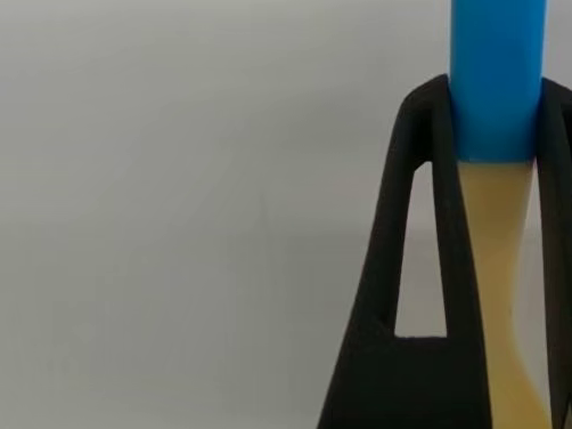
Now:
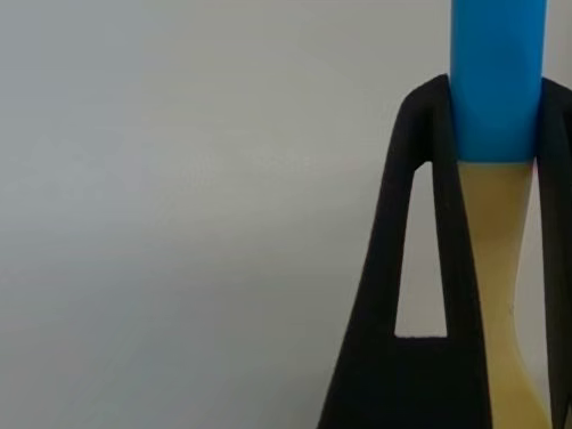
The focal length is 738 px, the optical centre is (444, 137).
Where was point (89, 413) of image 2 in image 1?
out of view
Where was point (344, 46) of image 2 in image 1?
out of view
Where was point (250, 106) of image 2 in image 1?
out of view
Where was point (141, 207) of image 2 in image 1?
out of view
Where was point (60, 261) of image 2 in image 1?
out of view
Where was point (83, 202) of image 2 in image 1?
out of view
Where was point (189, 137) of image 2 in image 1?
out of view
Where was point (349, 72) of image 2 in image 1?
out of view
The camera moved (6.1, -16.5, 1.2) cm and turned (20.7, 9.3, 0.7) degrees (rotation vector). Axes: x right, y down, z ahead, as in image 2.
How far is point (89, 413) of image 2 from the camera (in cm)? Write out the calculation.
Same point in image 1: out of view, so can't triangulate
Depth by eye ≈ 17.9 cm
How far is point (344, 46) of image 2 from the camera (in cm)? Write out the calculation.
Same point in image 1: out of view, so can't triangulate
Depth by eye ≈ 20.3 cm
